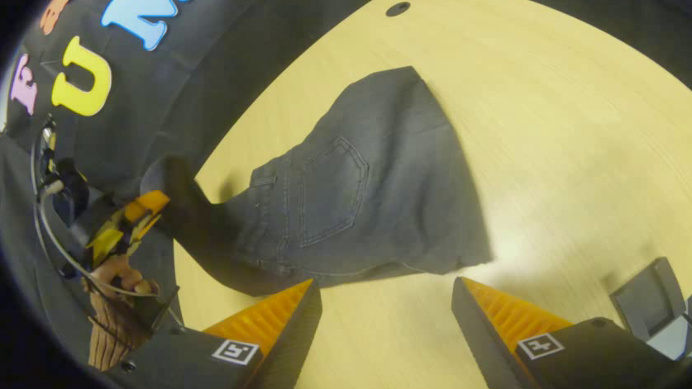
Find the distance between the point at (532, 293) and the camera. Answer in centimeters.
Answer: Roughly 16.7 centimeters
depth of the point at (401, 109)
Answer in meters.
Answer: Roughly 0.270 meters
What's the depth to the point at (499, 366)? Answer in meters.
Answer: Roughly 0.066 meters
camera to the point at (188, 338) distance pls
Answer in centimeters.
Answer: Roughly 7.4 centimeters
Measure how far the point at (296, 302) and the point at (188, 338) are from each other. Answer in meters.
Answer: Roughly 0.060 meters
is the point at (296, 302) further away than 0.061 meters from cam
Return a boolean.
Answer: True
